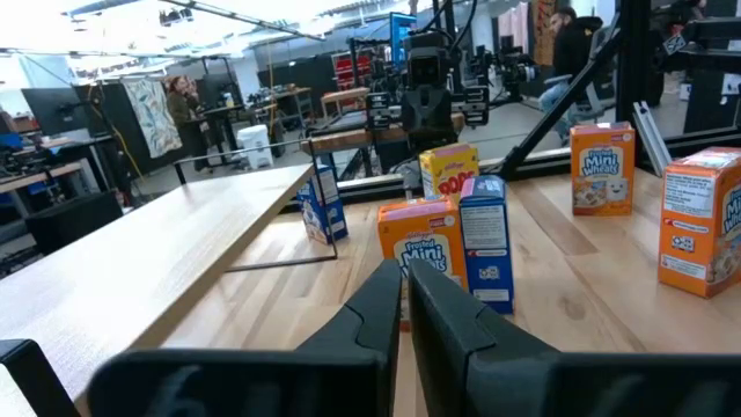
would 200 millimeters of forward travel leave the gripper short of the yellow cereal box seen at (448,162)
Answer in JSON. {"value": true}
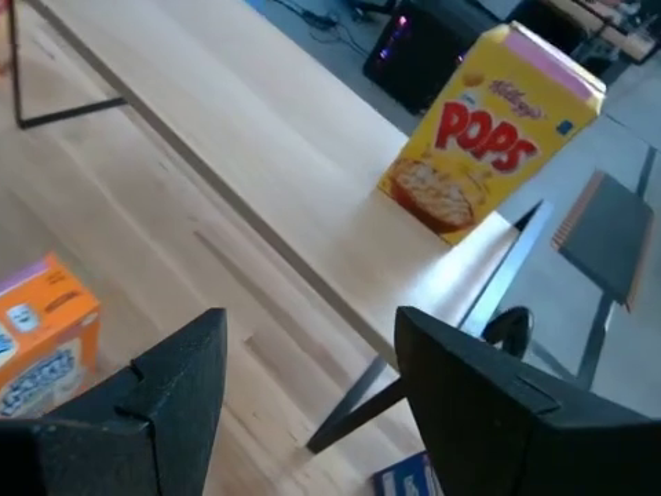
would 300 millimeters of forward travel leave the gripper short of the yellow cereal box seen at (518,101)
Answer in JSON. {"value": false}
